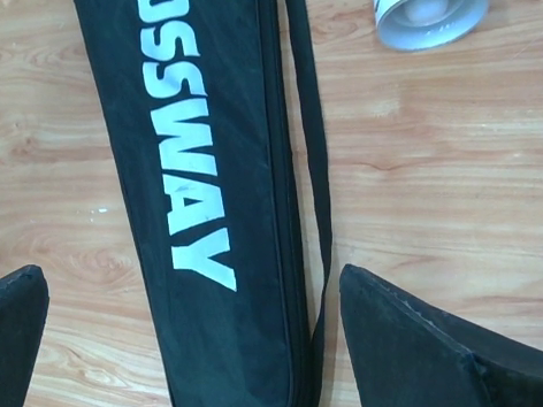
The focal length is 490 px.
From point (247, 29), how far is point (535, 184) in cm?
23.2

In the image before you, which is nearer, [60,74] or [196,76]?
[196,76]

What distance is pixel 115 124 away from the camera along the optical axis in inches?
16.08

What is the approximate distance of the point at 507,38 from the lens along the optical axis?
359mm

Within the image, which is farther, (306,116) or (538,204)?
(306,116)

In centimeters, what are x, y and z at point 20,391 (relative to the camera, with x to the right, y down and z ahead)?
(-6.6, 4.9, 11.9)

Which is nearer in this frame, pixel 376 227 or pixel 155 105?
pixel 376 227

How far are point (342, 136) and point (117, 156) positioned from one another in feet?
0.60

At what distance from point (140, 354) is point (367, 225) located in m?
0.19

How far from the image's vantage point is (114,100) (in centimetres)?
41.4

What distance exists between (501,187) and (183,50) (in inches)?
10.05

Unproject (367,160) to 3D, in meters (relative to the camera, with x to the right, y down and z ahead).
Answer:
(0.065, -0.030, 0.362)

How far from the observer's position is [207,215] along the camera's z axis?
34.8cm

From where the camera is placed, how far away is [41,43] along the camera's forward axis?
19.44 inches

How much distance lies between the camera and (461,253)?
32.8cm

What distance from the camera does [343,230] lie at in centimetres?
35.3

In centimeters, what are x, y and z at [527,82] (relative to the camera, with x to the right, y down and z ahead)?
(16.2, -7.8, 34.7)

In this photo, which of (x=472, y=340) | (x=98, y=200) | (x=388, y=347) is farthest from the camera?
(x=98, y=200)

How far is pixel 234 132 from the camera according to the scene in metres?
0.37

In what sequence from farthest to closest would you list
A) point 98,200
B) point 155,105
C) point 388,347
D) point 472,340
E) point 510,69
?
point 98,200 > point 155,105 > point 510,69 > point 388,347 > point 472,340

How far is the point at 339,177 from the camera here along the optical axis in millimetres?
364

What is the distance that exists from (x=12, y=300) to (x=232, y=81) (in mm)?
301
